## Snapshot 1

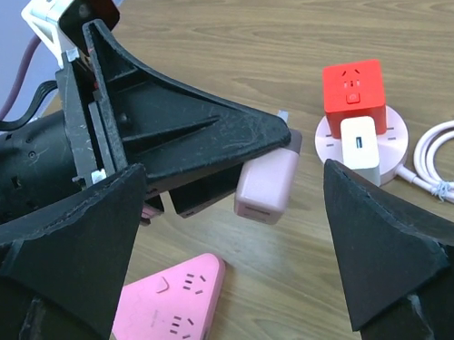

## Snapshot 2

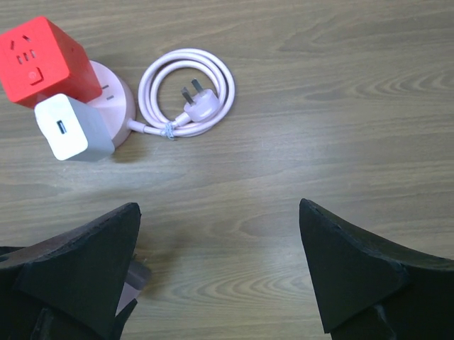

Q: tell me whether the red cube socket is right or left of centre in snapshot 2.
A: Left.
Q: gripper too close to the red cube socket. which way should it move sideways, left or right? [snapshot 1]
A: Left.
